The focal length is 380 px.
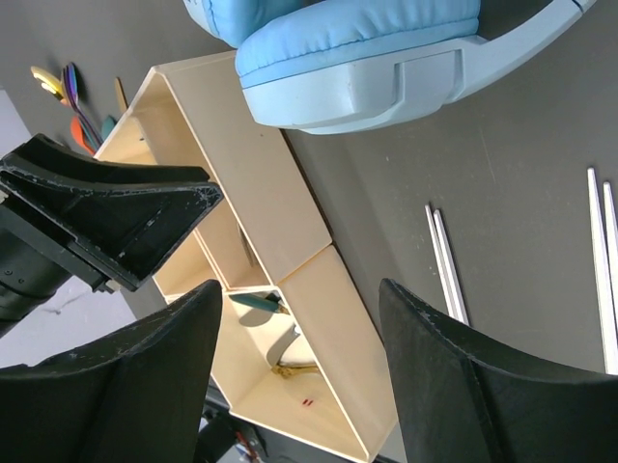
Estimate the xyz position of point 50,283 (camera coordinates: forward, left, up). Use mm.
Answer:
(241, 166, -31)

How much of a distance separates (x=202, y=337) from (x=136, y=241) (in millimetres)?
143

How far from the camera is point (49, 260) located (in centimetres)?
23.0

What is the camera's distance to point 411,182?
0.818 ft

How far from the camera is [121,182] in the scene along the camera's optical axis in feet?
0.874

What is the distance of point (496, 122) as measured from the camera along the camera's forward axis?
0.201m

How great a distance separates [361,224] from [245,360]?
0.913ft

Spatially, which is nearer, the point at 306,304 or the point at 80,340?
the point at 306,304

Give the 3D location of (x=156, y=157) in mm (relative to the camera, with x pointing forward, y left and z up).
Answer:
(299, 121, 61)

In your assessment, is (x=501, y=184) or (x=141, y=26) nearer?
(x=501, y=184)

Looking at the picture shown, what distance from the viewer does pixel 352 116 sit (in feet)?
0.499

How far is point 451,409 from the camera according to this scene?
3.01 inches

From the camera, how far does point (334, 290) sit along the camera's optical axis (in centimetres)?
30.6

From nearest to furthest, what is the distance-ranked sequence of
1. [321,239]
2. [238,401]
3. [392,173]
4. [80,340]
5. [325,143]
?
[392,173] < [325,143] < [321,239] < [238,401] < [80,340]

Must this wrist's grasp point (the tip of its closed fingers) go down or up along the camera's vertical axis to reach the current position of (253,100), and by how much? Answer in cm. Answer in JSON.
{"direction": "up", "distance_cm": 8.9}

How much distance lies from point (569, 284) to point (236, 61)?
0.725 feet

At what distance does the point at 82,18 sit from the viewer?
1.385ft

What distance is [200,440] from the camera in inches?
25.92

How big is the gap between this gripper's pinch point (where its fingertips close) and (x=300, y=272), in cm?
13.9

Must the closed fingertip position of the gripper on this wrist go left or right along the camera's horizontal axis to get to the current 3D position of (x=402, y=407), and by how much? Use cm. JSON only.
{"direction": "right", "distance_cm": 3.2}

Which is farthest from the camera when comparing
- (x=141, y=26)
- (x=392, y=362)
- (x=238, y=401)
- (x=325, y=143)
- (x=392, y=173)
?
(x=238, y=401)

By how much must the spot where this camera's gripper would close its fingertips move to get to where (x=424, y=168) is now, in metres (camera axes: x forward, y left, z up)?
(0.090, -0.077, 0.062)

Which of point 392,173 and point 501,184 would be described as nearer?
point 501,184

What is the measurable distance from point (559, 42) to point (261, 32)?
13.4cm

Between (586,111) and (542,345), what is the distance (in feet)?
0.481

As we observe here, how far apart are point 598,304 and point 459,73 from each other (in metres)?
0.156

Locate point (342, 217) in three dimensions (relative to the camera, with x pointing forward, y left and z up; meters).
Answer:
(0.303, -0.027, 0.014)
